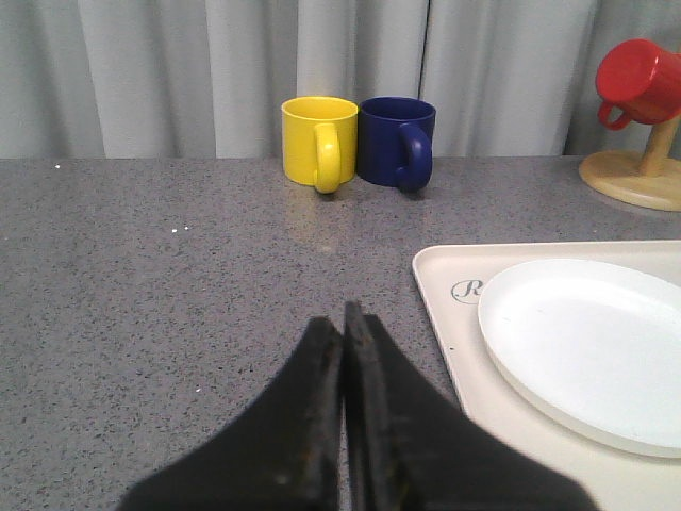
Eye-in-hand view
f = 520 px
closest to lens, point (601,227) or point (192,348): point (192,348)
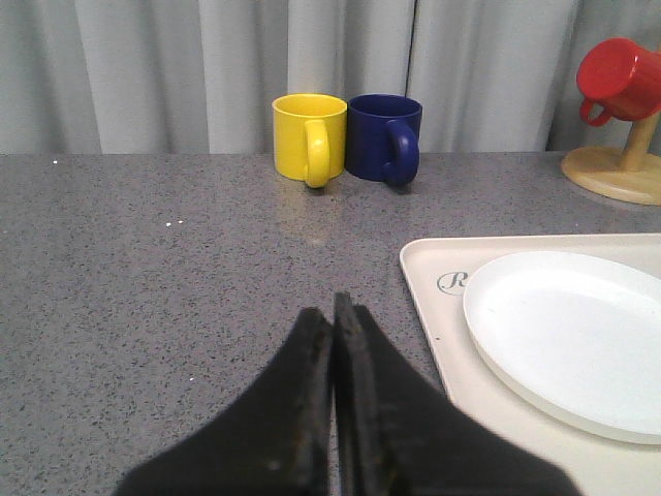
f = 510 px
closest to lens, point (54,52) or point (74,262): point (74,262)
